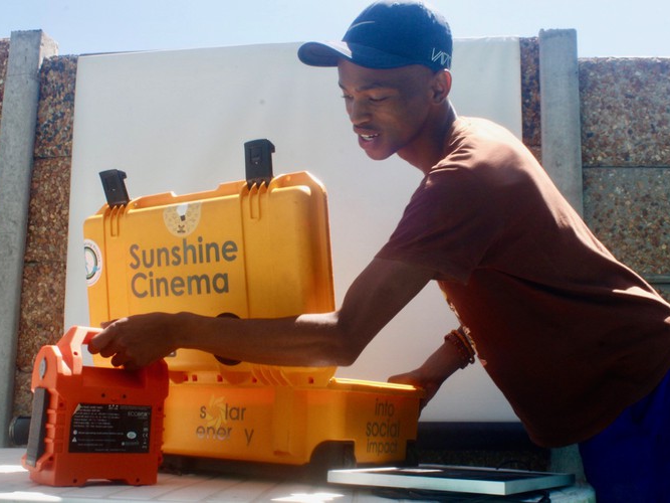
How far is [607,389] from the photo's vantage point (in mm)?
1289

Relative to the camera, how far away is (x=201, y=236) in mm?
1477

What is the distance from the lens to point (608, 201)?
208cm

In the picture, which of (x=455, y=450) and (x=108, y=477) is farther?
(x=455, y=450)

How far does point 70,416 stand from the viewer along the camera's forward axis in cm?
120

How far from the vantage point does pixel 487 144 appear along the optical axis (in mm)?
1242

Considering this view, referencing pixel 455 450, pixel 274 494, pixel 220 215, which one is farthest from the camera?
pixel 455 450

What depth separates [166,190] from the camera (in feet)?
7.41

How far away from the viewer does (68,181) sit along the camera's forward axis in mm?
2313

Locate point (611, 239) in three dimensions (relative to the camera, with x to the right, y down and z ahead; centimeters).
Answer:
(77, -3, 205)

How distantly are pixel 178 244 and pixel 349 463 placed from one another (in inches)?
21.5

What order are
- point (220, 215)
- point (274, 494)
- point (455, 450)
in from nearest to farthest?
point (274, 494) < point (220, 215) < point (455, 450)

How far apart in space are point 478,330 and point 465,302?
60mm

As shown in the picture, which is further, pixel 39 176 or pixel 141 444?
pixel 39 176

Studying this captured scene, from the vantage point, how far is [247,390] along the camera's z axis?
57.6 inches

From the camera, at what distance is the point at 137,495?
111cm

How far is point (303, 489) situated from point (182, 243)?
0.54m

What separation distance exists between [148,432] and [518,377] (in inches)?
25.9

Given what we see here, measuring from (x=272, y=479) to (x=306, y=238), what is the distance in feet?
1.55

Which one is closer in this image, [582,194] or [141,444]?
[141,444]

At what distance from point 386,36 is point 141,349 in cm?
72

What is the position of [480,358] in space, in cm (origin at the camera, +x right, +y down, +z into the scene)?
(29, 21, 145)

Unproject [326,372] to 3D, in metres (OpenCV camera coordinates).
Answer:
(-0.01, 0.22, 1.36)
